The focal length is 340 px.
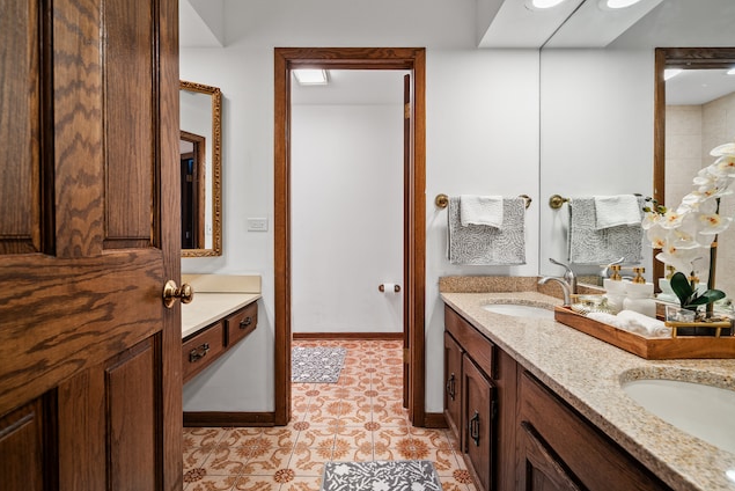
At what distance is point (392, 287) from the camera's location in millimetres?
3502

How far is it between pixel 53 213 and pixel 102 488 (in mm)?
473

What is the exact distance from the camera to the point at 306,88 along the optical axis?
309cm

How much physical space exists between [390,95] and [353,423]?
2740 mm

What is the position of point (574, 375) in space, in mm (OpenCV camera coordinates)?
(463, 291, 764)

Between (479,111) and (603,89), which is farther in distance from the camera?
(479,111)

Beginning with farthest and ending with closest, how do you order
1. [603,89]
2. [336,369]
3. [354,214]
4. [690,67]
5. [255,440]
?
[354,214] > [336,369] > [255,440] > [603,89] > [690,67]

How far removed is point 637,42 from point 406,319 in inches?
65.9

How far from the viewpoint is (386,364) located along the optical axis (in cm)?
290

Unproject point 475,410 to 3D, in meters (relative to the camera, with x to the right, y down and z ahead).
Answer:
(0.44, 0.67, 1.38)

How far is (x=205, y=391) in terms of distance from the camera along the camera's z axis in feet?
6.45

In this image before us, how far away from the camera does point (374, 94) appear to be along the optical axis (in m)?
3.18

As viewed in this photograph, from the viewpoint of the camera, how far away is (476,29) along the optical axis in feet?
6.25

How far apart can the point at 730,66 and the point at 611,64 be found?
24.6 inches

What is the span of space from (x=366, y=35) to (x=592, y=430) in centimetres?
202

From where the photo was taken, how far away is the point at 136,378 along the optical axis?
0.69 meters

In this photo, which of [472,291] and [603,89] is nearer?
[603,89]

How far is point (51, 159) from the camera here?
495 mm

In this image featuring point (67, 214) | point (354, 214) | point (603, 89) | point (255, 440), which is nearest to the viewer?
point (67, 214)

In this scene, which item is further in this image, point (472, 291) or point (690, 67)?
point (472, 291)

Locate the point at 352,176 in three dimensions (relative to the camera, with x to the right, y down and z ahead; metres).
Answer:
(-0.15, -0.70, 3.50)

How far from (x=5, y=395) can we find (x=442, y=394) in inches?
74.2

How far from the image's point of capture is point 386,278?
3538mm
